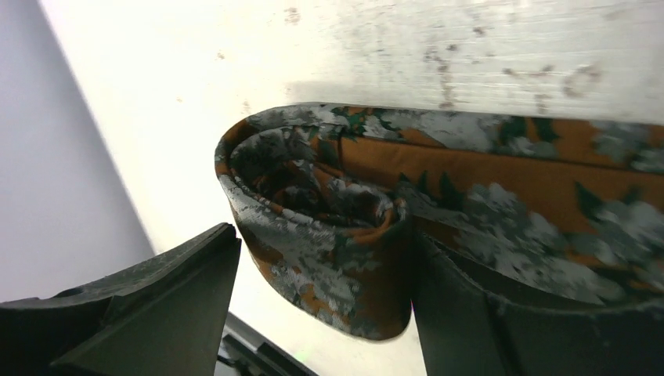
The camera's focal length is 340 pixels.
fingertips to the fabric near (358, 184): 29mm
